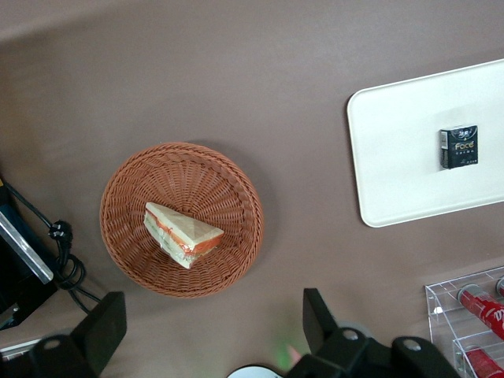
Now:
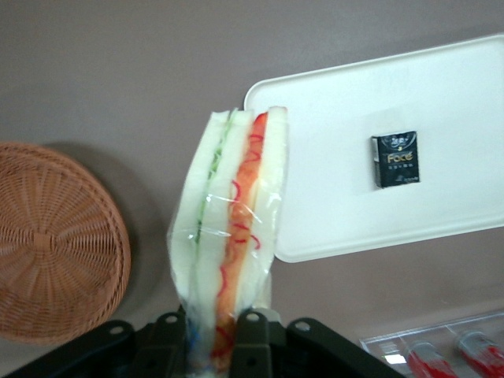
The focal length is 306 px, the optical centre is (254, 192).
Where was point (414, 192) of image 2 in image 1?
[471, 171]
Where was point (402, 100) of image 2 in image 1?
[464, 101]
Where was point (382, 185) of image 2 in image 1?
[449, 166]
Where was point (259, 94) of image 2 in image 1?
[358, 99]
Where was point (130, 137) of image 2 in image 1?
[255, 134]
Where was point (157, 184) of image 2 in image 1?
[275, 170]
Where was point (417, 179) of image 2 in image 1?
[476, 162]
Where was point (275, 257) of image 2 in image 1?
[363, 224]
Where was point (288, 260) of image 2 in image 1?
[373, 225]
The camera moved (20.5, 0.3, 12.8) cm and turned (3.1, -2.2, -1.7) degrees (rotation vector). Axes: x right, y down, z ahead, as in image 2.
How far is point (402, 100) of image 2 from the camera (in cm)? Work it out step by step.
In image 1: (464, 101)
Lens distortion: small
Corrected for the turn = (464, 101) rotated by (-3.1, 2.2, 1.7) degrees = (481, 123)
Parallax in x = 481 - 402 = 79 px
Pixels from centre = 481 - 254 = 227 px
Depth = (focal length * move right - pixels from centre * move ahead) / parallax = (306 * 20.5 - 227 * 12.8) / 79 = (6273 - 2905.6) / 79 = 3367.4 / 79 = 42.6 cm
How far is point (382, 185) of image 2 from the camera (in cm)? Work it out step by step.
In image 1: (449, 166)
Lens distortion: small
Corrected for the turn = (449, 166) rotated by (-3.1, 2.2, 1.7) degrees = (466, 188)
Parallax in x = 466 - 382 = 84 px
Pixels from centre = 466 - 254 = 212 px
Depth = (focal length * move right - pixels from centre * move ahead) / parallax = (306 * 20.5 - 212 * 12.8) / 84 = (6273 - 2713.6) / 84 = 3559.4 / 84 = 42.4 cm
